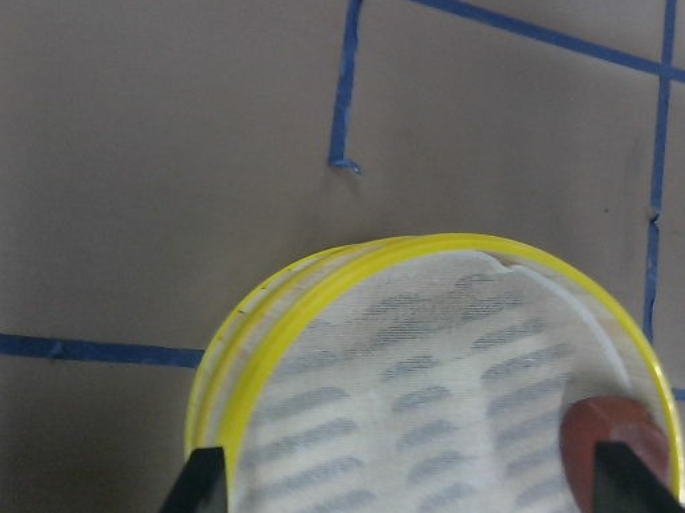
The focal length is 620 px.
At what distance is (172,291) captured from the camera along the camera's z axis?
0.348 metres

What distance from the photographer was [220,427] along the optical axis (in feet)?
0.869

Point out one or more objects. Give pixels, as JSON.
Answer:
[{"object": "steamer", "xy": [327, 307]}]

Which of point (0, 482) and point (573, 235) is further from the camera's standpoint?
point (573, 235)

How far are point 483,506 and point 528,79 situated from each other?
27.6 cm

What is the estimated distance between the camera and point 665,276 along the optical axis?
0.449 metres

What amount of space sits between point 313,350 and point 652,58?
348mm

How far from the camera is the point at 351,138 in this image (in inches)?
15.05

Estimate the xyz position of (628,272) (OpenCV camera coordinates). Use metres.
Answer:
(0.204, 0.011, 0.439)

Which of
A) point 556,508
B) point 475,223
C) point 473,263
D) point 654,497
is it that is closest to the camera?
point 654,497

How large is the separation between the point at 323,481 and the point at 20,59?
0.269 m

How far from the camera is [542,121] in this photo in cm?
42.4

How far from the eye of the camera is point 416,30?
0.398 m

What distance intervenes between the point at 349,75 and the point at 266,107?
5.7 cm

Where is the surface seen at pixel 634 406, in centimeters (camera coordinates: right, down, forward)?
(14.6, 7.5, 30.9)

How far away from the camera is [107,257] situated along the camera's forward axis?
339 mm

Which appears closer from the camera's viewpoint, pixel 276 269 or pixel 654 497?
pixel 654 497

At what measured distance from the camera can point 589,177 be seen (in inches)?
17.07
